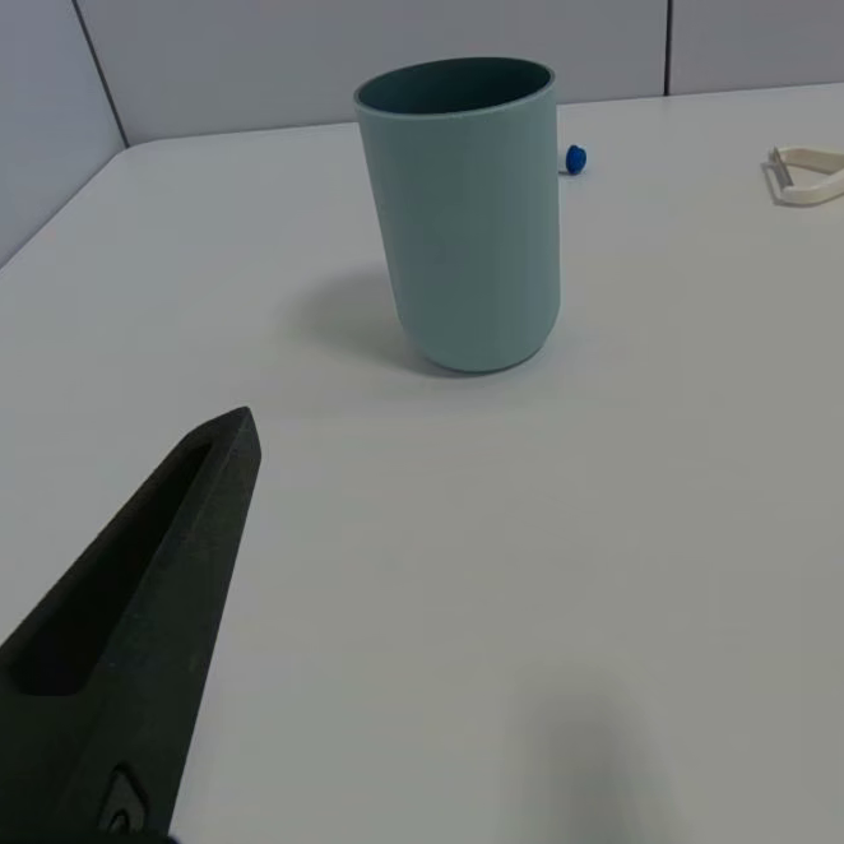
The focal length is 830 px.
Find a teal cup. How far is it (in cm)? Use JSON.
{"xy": [463, 211], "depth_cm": 28.5}
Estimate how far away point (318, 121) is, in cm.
61.3
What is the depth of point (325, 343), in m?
0.37
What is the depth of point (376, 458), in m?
0.30
